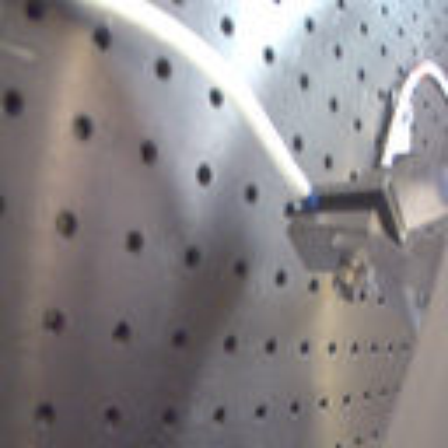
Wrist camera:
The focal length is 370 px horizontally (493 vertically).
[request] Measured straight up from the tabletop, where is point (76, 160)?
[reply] It's 0.0 cm up.
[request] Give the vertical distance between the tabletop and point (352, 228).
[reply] It's 5.8 cm up.
